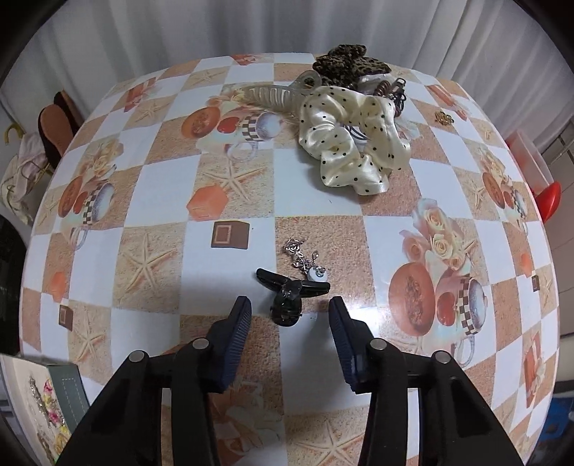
Of the surface at 285,99 and the surface at 177,332, is the latter farther from the camera? (yes/no) No
If I'm looking through this camera, how far away is the surface at 292,95 in millimetres? Number only. 174
Which sits further from the lens, the surface at 102,208 or the surface at 262,72? surface at 262,72
Is the surface at 401,233 less than 300 mm away from where the picture was taken? (yes/no) Yes
In this image, is the surface at 400,288 over 300 mm away from the camera? (yes/no) No
How far is the surface at 102,208 to the surface at 401,233 in millimetres? Number only. 262
Please estimate how far the surface at 285,99 lies from the surface at 400,288. Give it in millimetres. Number only. 196
